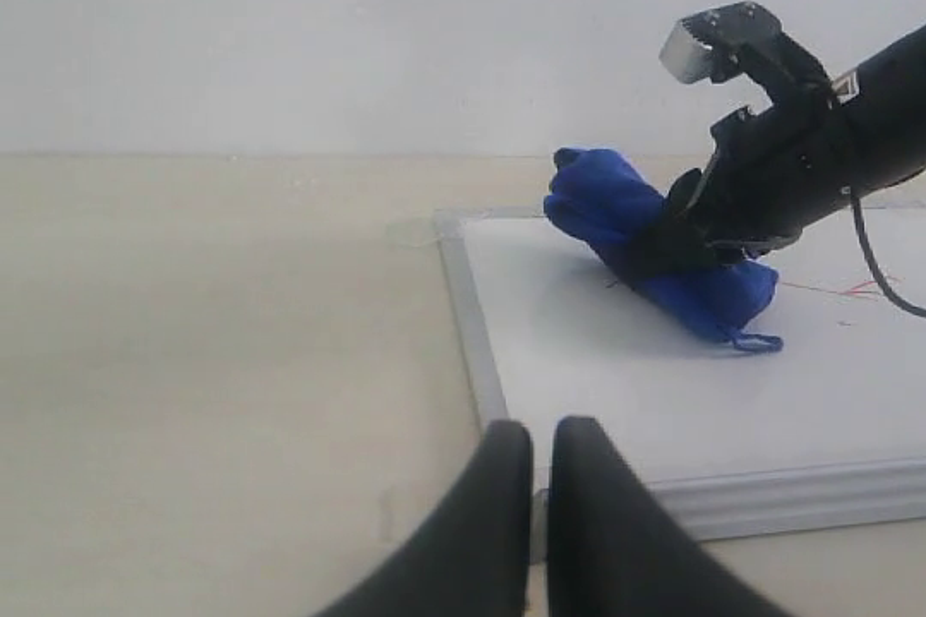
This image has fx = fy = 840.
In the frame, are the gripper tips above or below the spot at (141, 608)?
above
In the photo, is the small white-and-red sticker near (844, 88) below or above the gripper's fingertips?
above
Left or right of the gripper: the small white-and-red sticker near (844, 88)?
right
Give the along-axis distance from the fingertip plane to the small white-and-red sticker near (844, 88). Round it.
12 inches
